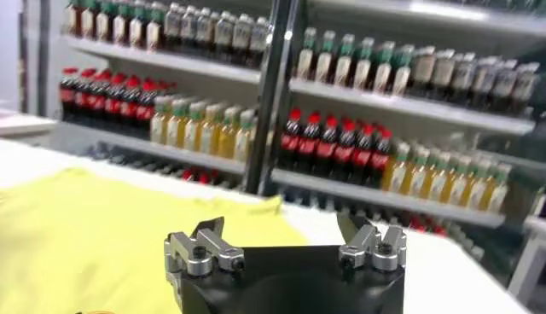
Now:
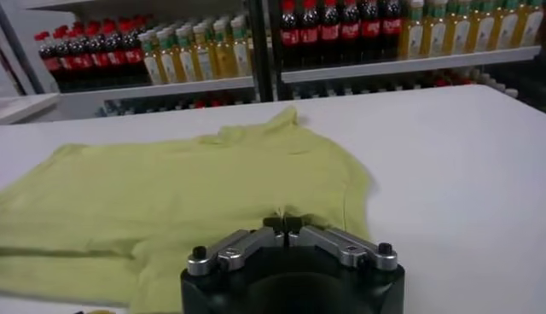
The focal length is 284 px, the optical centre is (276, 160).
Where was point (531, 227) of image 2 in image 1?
out of view
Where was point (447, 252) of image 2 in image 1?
out of view
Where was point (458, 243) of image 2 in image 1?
out of view
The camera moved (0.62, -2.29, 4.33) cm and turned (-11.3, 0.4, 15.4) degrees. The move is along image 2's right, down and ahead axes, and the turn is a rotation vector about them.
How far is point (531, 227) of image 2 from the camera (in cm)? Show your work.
In image 1: out of view, so can't triangulate
Depth by eye ≈ 25.9 cm
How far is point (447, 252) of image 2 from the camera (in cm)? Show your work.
In image 1: out of view, so can't triangulate
Depth by eye ≈ 24.6 cm
